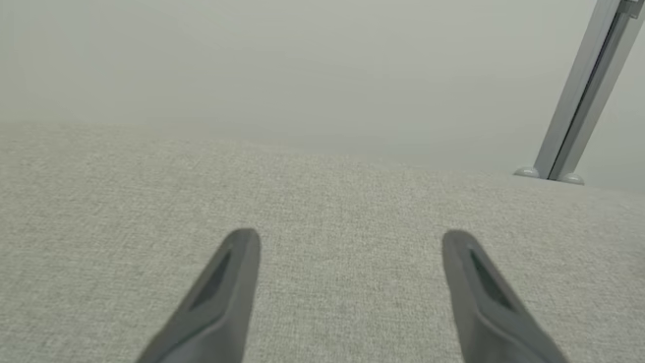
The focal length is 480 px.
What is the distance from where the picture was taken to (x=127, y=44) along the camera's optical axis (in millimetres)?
710

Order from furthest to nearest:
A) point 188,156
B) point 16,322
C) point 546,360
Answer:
point 188,156 > point 16,322 > point 546,360

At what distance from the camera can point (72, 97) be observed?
76.2 centimetres

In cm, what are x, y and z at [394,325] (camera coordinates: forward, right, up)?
(23.4, 3.6, -7.1)

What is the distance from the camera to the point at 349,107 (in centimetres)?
71.2

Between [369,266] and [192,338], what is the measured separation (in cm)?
20.5

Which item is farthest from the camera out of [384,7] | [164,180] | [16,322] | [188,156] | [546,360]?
[384,7]

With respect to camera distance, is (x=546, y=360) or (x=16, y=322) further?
(x=16, y=322)

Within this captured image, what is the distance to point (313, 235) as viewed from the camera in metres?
0.297

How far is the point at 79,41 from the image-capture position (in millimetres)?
717

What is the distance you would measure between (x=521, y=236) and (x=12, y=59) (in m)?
0.757

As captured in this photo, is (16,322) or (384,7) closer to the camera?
(16,322)

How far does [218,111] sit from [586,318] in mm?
604

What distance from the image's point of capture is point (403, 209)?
1.096ft

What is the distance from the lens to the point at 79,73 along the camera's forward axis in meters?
0.739

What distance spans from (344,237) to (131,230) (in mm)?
125

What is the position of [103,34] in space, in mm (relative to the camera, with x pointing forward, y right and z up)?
(707, -302, 203)

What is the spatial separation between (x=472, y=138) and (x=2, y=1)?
685mm

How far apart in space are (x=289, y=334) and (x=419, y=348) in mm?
62

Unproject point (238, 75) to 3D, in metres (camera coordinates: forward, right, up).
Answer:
(0.710, -0.118, 0.151)

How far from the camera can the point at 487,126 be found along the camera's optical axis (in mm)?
698

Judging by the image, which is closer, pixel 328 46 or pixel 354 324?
pixel 354 324

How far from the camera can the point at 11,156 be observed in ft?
1.242
